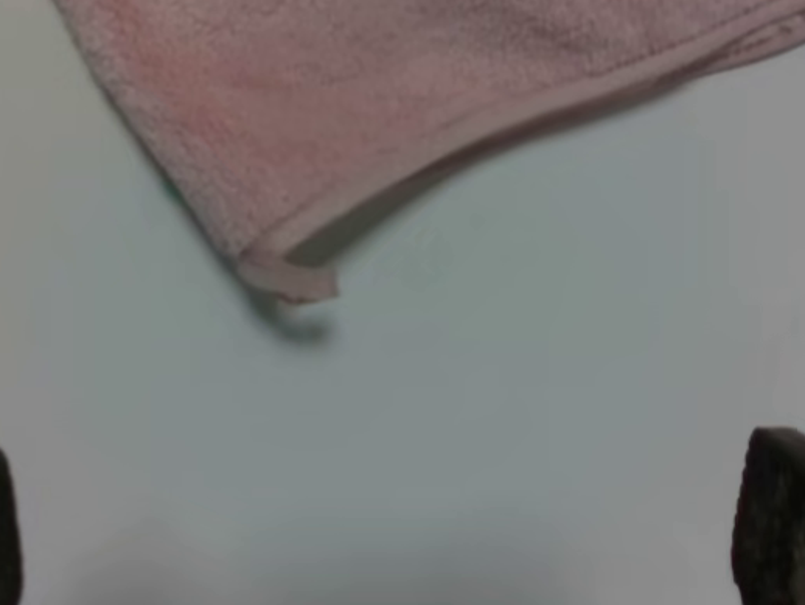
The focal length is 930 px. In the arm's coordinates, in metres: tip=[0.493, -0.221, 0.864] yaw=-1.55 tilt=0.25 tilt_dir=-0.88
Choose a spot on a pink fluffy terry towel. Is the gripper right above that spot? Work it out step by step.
Pink fluffy terry towel: at (303, 45)
Spot straight below the gripper: (278, 302)
Gap right in the image ~ 0.010 m
Gap up in the image ~ 0.057 m
Image right, in the arm's axes = (cos(yaw), sin(yaw)) = (cos(-1.55), sin(-1.55)) = (0.021, -1.000)
Image up, in the arm's axes = (-sin(yaw), cos(yaw)) = (1.000, 0.021)
Move = gap right * image right + gap up * image up = 0.010 * (0.021, -1.000) + 0.057 * (1.000, 0.021) = (0.057, -0.009) m
New position = tip + move = (0.493, -0.221) + (0.057, -0.009) = (0.550, -0.230) m
Length of the move = sqrt(0.057**2 + (-0.009)**2) = 0.058 m
Lined up (within 0.02 m)? 0.058 >= 0.02, so no
